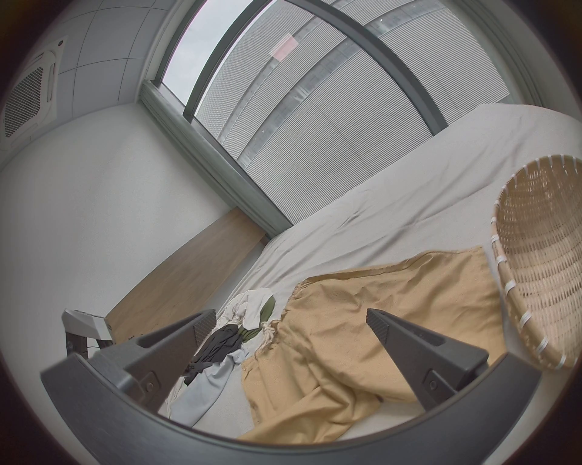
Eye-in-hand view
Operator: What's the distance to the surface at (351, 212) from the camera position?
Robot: 668 mm
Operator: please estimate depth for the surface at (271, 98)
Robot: 971 mm
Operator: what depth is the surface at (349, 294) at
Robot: 293 mm
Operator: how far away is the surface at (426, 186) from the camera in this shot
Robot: 376 mm
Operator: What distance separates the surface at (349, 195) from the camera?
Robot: 882 mm
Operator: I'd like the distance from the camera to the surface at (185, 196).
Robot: 1199 mm
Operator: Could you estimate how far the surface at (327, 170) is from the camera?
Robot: 1091 mm
